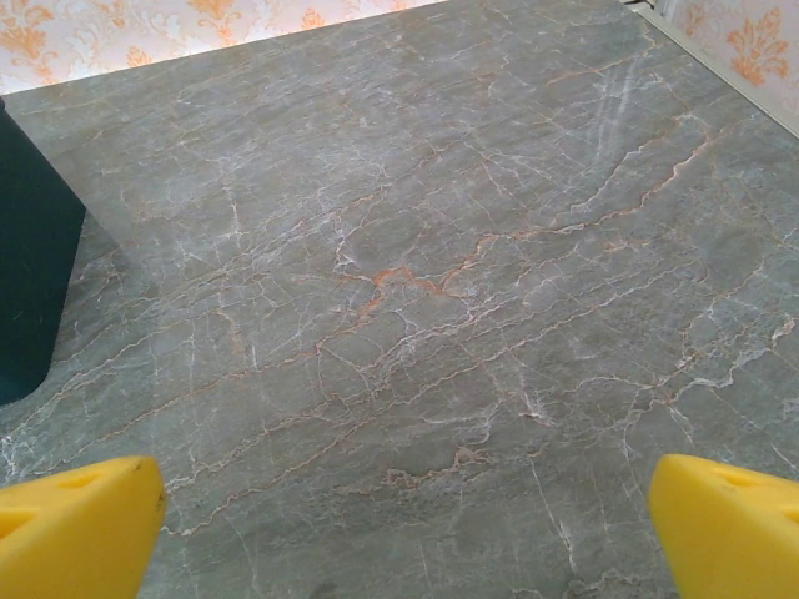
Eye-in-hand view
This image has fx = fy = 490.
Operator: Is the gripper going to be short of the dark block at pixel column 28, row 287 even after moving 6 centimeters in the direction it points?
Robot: yes
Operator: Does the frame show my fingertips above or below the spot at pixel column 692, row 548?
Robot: In the frame, the fingertips are above the spot at pixel column 692, row 548.
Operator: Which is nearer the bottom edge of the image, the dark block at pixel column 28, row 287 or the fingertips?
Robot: The fingertips are nearer the bottom of the image than the dark block at pixel column 28, row 287.
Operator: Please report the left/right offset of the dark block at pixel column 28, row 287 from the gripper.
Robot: About 0.153 meters to the left.
